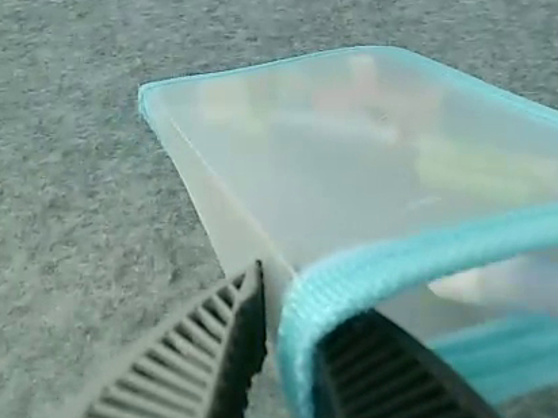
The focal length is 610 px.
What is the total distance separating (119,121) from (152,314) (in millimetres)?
96

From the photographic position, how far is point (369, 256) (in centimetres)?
11.2

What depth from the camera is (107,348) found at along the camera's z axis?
207 mm

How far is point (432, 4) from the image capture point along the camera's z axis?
294 mm

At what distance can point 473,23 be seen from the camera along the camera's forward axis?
0.924 feet

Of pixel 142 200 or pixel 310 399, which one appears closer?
pixel 310 399

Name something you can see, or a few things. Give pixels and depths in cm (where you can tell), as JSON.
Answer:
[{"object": "pouch", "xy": [346, 163]}, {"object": "grey table", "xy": [20, 188], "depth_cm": 25.1}]

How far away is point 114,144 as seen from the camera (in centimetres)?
26.0

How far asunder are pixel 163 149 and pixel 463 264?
16.9 cm

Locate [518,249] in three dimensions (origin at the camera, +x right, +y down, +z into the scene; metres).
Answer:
(0.044, 0.008, 0.111)

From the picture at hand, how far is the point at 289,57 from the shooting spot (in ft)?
0.923

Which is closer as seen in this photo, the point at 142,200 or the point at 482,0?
the point at 142,200

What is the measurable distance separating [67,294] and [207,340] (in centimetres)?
13.0

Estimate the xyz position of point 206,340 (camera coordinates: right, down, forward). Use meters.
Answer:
(-0.012, 0.022, 0.106)

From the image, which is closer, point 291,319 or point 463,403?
point 463,403

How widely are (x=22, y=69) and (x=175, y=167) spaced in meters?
0.104

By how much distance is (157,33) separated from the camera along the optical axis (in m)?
0.302

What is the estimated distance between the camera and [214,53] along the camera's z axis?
288 millimetres
